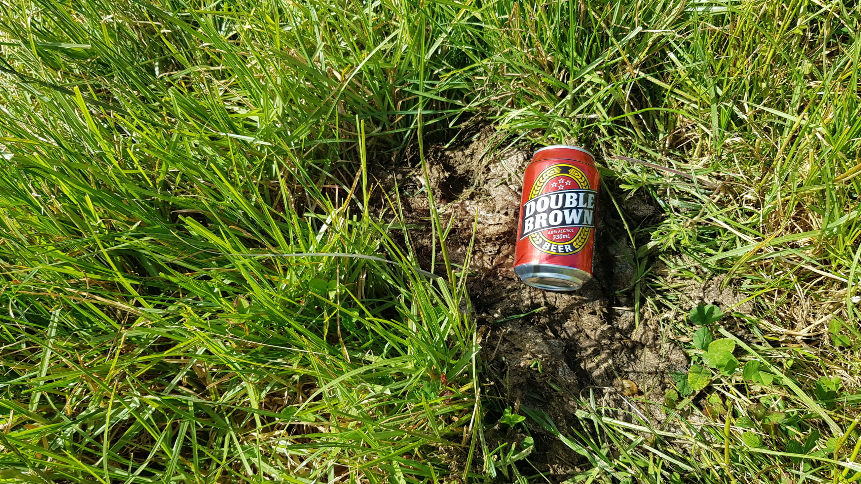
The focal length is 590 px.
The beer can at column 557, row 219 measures 60 millimetres across.
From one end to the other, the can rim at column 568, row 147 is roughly 48 millimetres.
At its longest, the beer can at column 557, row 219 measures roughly 118 millimetres.
